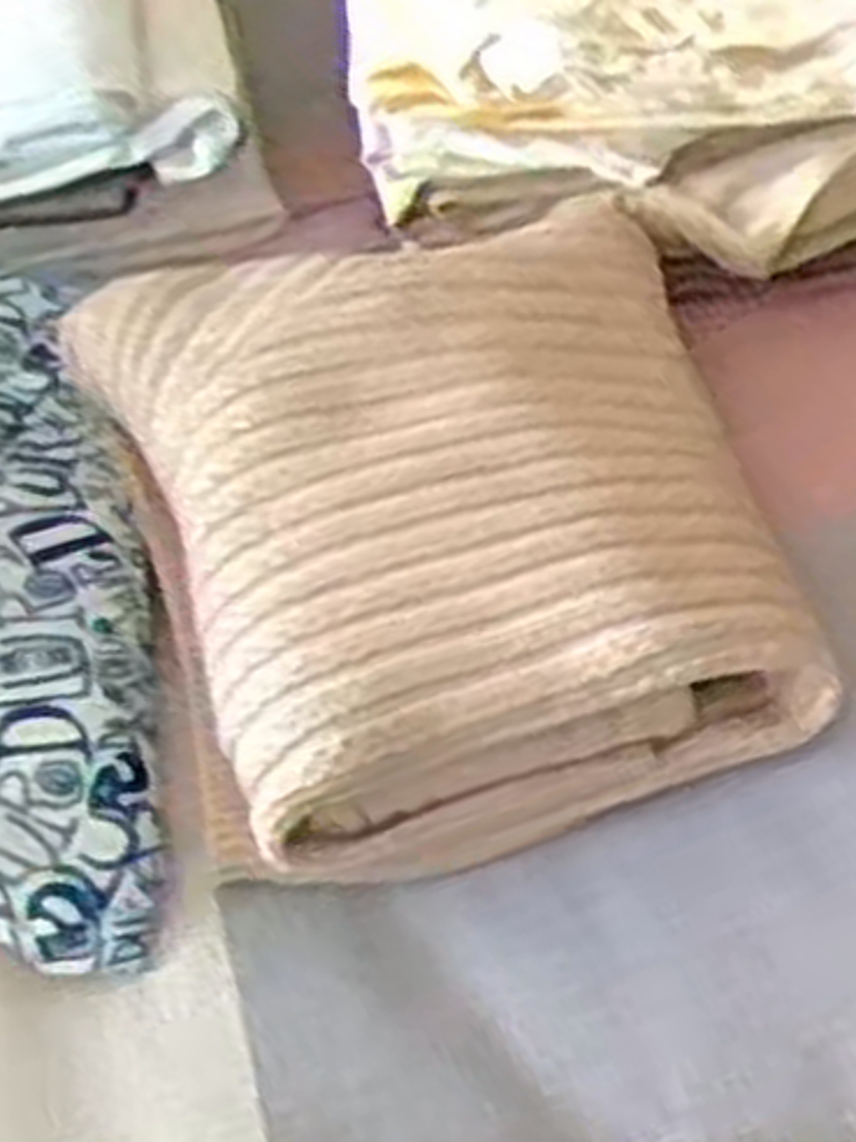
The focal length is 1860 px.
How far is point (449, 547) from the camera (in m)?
0.55
